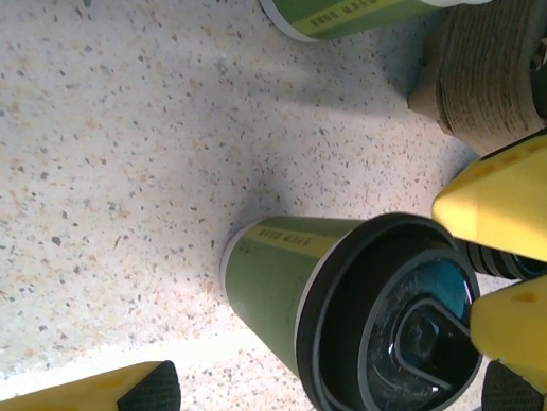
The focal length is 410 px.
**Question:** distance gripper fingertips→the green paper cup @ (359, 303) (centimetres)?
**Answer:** around 4.8cm

